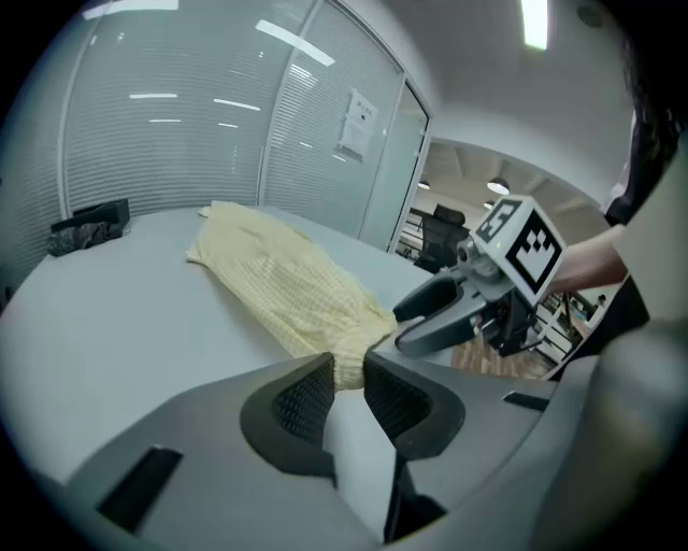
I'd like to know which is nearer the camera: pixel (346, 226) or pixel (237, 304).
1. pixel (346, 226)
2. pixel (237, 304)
2

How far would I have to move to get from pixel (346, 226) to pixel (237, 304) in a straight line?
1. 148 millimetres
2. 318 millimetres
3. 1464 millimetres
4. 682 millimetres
3

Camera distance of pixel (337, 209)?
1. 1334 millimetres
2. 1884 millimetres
1

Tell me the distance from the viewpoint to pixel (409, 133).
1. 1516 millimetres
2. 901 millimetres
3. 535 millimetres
1

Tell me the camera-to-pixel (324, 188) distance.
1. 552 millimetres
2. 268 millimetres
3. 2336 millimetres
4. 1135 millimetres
4

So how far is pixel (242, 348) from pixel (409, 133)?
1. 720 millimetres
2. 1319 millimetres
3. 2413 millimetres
3

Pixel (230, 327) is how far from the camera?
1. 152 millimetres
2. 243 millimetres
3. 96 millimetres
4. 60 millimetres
1

